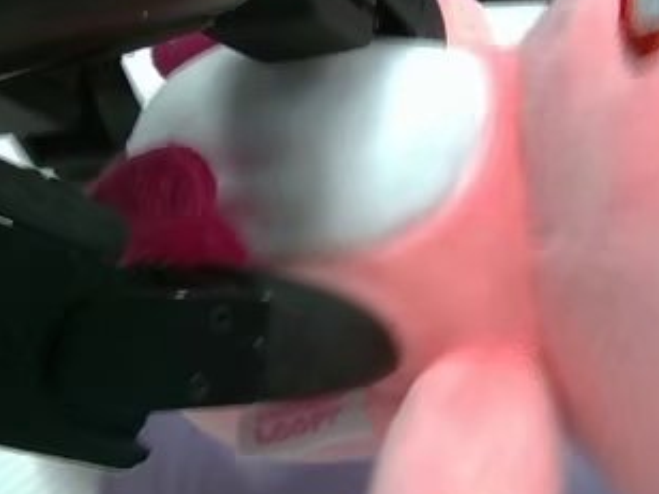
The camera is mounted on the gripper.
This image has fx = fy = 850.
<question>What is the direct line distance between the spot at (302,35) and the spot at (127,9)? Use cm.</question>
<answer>approx. 5.2 centimetres</answer>
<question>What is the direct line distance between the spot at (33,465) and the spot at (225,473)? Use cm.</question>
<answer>approx. 5.6 centimetres</answer>
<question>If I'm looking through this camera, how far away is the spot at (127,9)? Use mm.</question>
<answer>approx. 75 millimetres</answer>
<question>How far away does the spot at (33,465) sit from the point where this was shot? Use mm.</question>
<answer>approx. 243 millimetres</answer>
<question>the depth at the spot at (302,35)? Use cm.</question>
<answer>approx. 12.4 centimetres</answer>
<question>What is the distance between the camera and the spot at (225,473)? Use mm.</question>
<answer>approx. 243 millimetres</answer>
